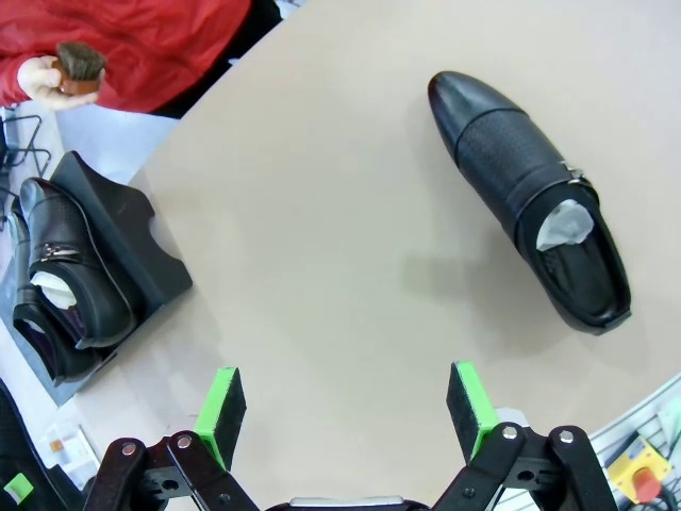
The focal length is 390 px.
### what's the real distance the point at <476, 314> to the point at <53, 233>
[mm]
About 483 mm

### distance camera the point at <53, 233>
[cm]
About 37.2 cm

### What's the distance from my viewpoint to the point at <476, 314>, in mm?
About 364 mm

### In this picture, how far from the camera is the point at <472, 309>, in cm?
About 36.4 cm

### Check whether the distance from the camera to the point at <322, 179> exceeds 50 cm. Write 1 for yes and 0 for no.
0

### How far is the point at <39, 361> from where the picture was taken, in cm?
About 53.1 cm

